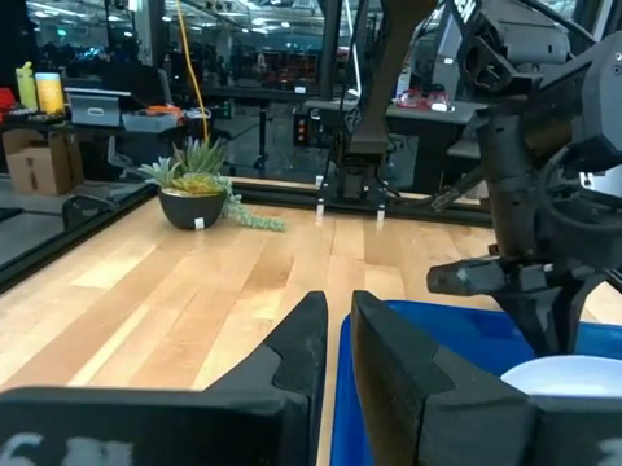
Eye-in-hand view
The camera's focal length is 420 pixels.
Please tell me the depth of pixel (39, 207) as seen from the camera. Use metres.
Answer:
About 2.902 m.
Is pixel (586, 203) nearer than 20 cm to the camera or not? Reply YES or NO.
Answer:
NO
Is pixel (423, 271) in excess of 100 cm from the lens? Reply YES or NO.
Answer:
NO
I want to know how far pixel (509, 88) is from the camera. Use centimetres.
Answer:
Looks like 32.4 cm.
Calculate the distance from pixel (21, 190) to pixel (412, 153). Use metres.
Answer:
I'd say 3.113 m.
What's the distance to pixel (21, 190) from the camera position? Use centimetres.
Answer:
Estimated at 308.6 cm.
